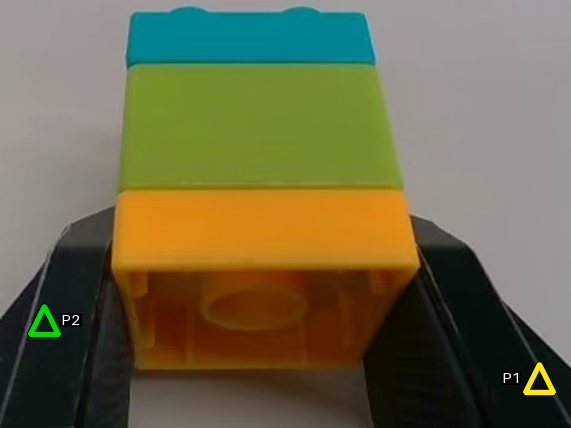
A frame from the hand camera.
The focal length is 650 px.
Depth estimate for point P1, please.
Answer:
Seen from the camera, point P1 lies at a depth of 6.6 centimeters.
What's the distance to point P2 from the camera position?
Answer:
The camera is separated from point P2 by 6.4 centimeters.
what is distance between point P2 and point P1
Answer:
The straight-line distance between point P2 and point P1 is 4.8 centimeters.
